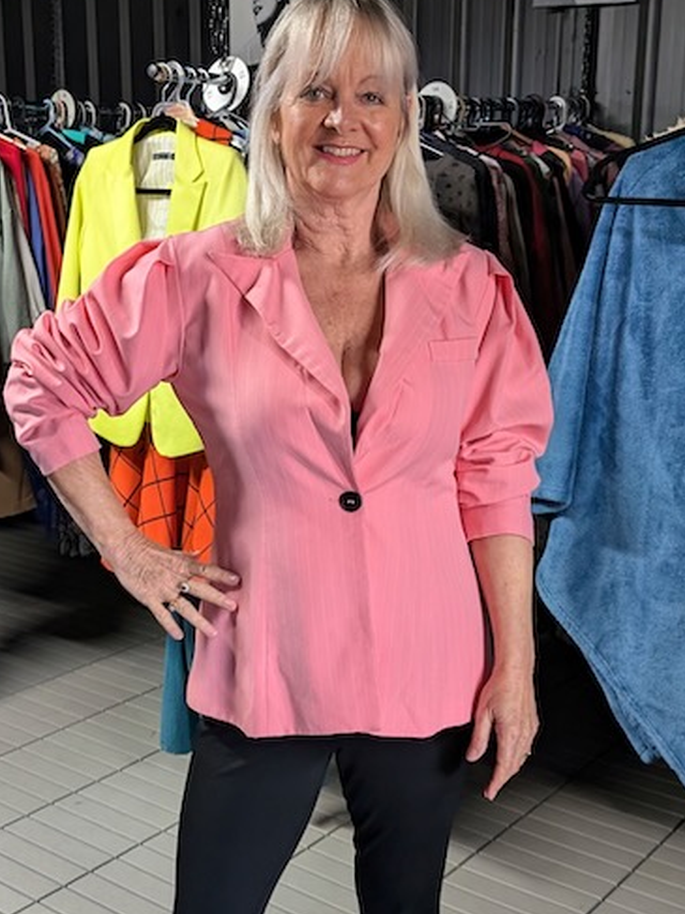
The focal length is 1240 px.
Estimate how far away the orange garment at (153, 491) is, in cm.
281.1
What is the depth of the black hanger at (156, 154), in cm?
296.9
